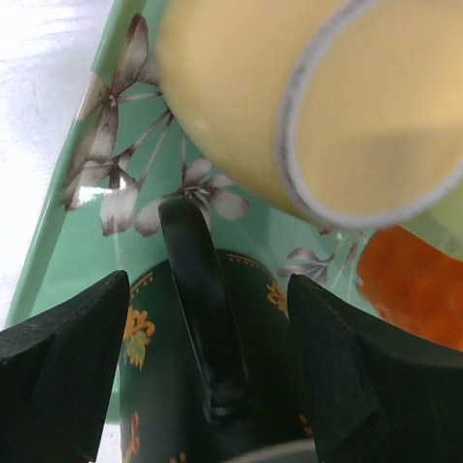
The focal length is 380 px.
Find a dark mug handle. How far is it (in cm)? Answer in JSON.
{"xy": [196, 270], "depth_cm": 12.2}
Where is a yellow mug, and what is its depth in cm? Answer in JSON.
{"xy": [348, 111], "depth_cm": 7.5}
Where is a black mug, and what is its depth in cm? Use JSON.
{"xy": [211, 383], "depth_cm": 12.0}
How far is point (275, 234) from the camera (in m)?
0.219
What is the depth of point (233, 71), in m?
0.085
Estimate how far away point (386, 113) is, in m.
0.077
